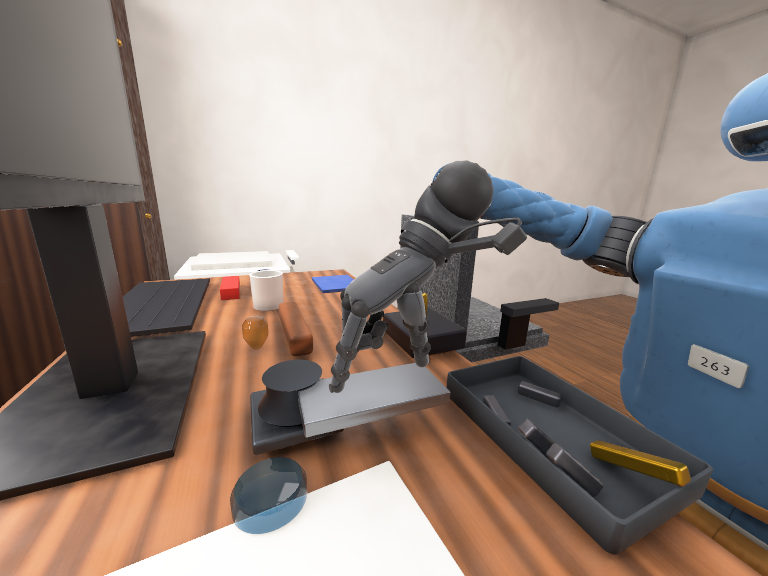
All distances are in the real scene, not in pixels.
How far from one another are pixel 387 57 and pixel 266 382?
2327mm

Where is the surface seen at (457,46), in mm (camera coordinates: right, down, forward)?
(524, -1720, 2201)

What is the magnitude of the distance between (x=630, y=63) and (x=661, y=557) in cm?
408.6

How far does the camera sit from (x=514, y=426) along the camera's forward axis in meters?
0.426

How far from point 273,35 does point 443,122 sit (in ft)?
4.014

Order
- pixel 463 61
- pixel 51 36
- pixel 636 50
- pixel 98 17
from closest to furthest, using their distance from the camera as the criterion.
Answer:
pixel 51 36
pixel 98 17
pixel 463 61
pixel 636 50

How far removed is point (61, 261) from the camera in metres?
0.392

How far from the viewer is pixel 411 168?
2.304 m

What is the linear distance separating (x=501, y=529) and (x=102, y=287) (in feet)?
1.823

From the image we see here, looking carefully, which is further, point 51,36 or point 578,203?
point 578,203

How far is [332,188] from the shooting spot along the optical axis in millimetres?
2113

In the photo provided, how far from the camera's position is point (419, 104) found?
2.201 metres

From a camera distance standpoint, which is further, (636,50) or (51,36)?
(636,50)

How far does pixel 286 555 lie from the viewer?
0.867 feet

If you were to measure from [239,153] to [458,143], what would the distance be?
1.581 m

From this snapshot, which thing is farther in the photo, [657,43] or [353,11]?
[657,43]

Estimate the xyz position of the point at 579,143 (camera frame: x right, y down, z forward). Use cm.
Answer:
(184.2, -136.1, 291.1)

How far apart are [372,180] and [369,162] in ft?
0.397

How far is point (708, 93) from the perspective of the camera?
9.840 ft

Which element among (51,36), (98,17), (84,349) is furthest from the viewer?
(98,17)

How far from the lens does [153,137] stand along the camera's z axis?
5.468ft

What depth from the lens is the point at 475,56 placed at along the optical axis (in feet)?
7.461

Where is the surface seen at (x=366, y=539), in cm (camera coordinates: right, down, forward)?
(-1.6, 22.7, 27.9)
